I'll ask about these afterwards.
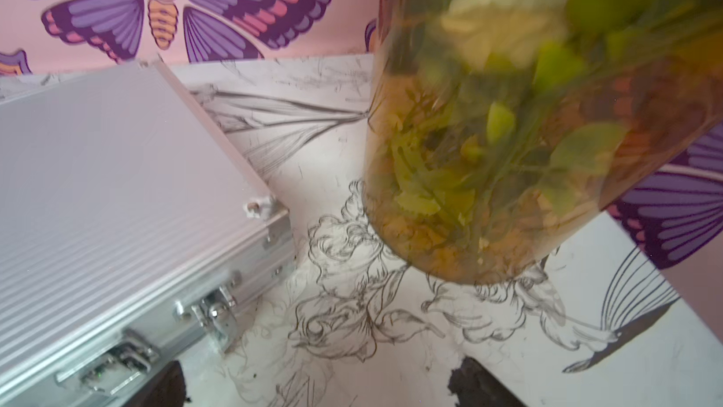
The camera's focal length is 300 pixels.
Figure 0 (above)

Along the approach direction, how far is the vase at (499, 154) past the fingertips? Close to 6.1 centimetres.
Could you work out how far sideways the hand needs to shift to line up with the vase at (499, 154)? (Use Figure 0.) About 7.6 centimetres to the right.
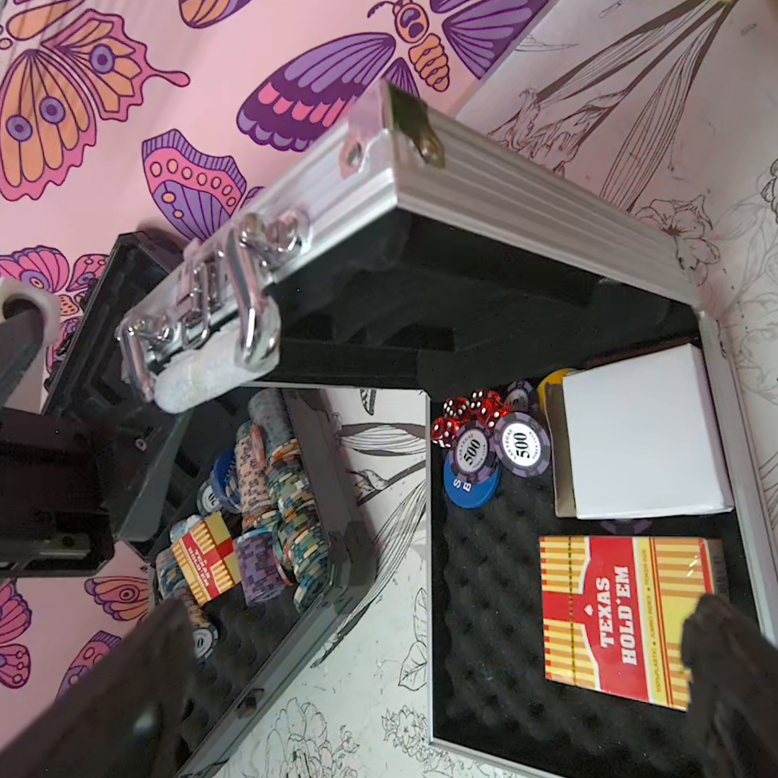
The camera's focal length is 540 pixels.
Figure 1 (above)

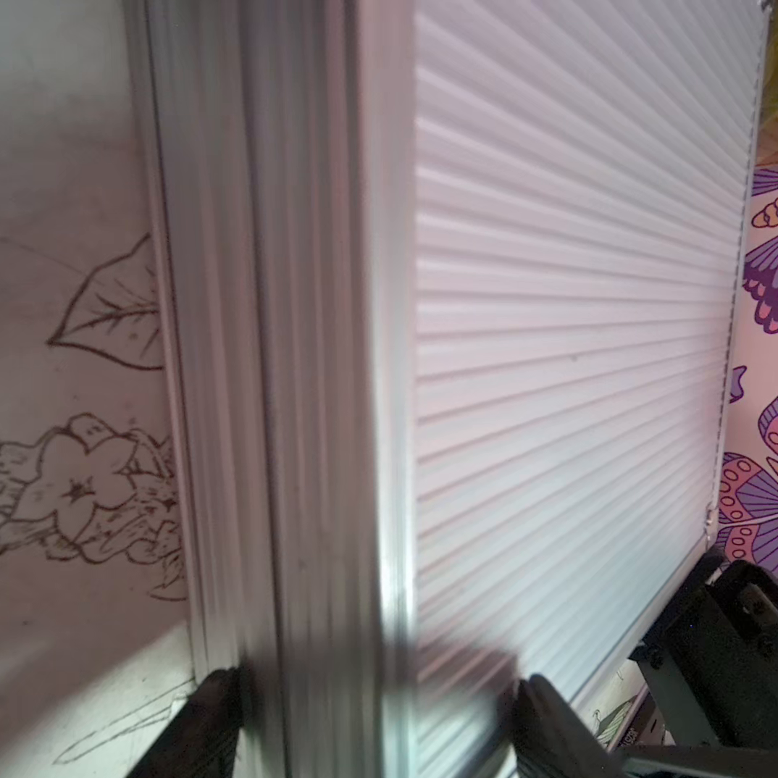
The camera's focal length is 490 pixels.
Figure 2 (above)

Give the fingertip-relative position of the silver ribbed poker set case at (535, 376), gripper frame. I'd say 2.5 centimetres to the right, 5.9 centimetres up and 1.2 centimetres forward.
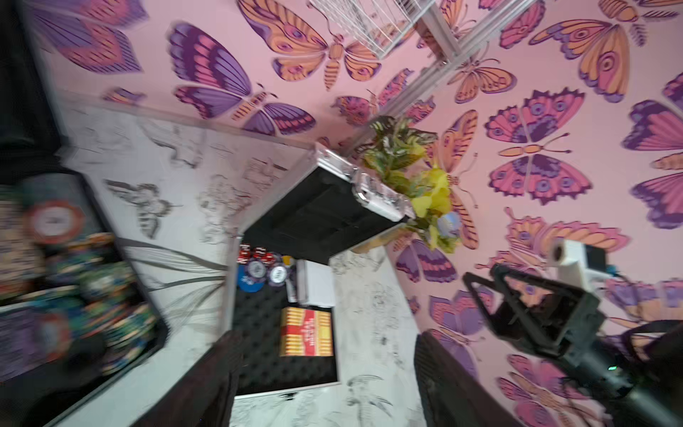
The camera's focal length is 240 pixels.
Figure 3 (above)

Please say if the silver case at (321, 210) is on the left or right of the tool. I'd say left.
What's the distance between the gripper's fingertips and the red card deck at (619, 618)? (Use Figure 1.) Estimated at 20.3 centimetres.
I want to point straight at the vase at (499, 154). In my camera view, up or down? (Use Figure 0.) Up, in the image.
